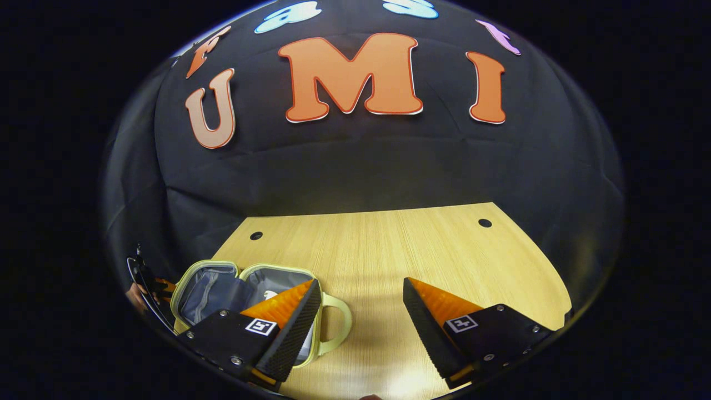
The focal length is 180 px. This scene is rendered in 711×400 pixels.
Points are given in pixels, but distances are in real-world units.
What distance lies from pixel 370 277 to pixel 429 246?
19.8cm

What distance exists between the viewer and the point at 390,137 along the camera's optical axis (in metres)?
0.435

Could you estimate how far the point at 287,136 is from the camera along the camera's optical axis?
430 millimetres

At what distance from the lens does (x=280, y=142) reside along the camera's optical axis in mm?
440

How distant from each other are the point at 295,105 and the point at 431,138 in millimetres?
375

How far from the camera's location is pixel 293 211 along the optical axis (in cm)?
62.7

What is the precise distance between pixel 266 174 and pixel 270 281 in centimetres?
36.6

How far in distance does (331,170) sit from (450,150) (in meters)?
0.360

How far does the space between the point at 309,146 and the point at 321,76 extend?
22.1 centimetres

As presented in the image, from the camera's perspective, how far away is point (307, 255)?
474 mm

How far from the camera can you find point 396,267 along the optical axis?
0.419 metres

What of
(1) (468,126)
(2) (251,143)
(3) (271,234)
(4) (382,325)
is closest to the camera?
(4) (382,325)

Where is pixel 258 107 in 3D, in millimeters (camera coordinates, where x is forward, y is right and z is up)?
(360, -271, 302)

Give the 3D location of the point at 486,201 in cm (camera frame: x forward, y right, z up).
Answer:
(58.7, 52.1, 1.8)

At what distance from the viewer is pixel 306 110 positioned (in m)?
0.379

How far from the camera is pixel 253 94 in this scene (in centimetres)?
33.0

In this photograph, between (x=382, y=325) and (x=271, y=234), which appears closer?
(x=382, y=325)

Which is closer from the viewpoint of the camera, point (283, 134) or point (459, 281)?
point (459, 281)

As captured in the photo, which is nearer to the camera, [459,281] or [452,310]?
[452,310]

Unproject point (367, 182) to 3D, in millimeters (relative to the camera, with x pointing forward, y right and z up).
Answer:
(540, 29, 79)

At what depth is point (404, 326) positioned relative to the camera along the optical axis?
26.9cm

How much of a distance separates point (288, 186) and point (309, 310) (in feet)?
1.661

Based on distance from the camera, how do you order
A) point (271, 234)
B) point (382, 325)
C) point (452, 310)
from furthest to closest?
1. point (271, 234)
2. point (382, 325)
3. point (452, 310)
